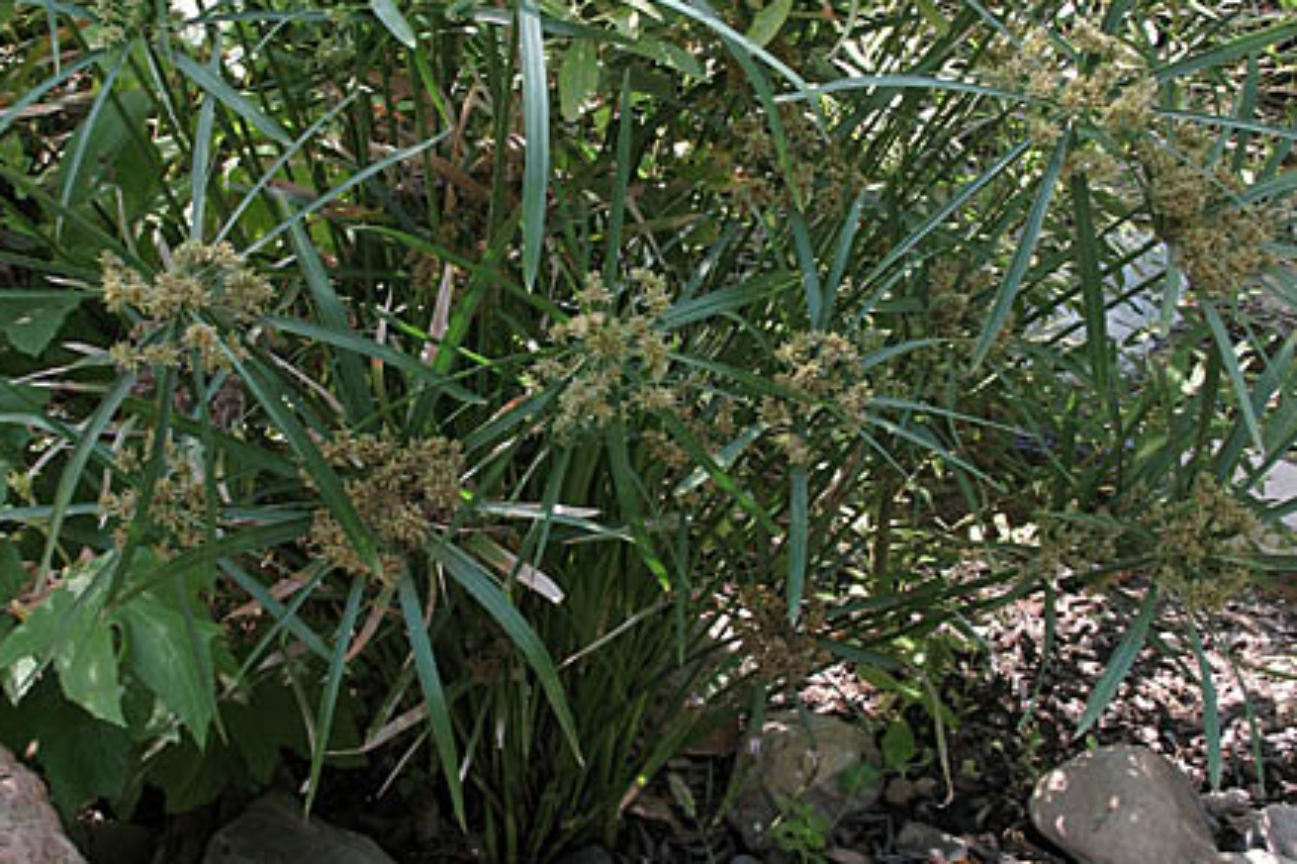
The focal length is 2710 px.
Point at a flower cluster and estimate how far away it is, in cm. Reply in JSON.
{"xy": [185, 304], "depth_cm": 139.7}
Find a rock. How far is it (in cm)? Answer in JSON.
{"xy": [1129, 826], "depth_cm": 206.8}
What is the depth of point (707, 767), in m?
2.131
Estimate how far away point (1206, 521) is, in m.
1.613
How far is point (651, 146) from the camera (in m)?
1.809
